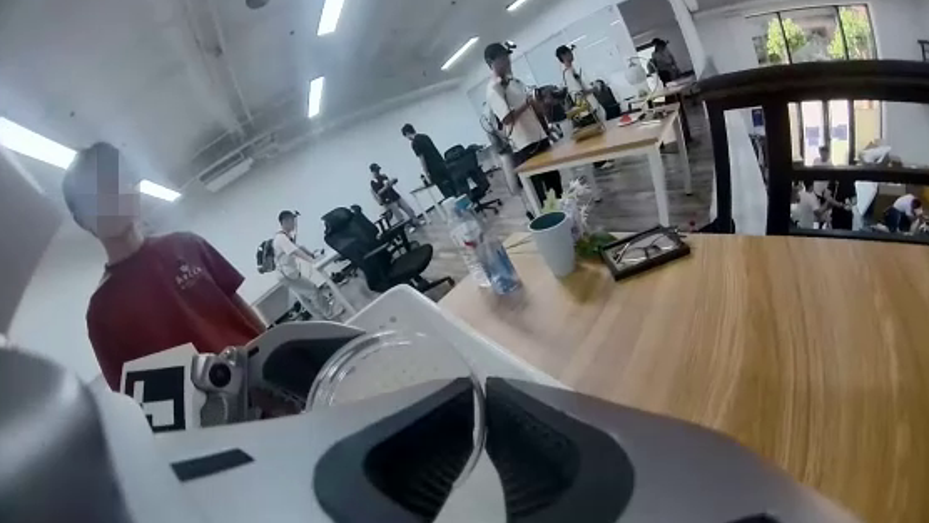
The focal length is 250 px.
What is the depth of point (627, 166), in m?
2.90
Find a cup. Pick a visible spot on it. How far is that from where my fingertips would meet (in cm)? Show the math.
Where the fingertips would meet: pixel (464, 374), depth: about 10.7 cm
Cup: pixel (552, 233), depth: about 45.8 cm
Ahead = object depth - fingertip depth = 45.8 - 10.7 = 35.1 cm
Right of the fingertips: about 14.1 cm
Down from the fingertips: about -9.5 cm
Straight-line distance = sqrt(ahead^2 + right^2 + down^2) = sqrt(35.1^2 + 14.1^2 + (-9.5)^2) = 39.0 cm
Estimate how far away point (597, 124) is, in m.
1.55
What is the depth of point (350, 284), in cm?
414.0
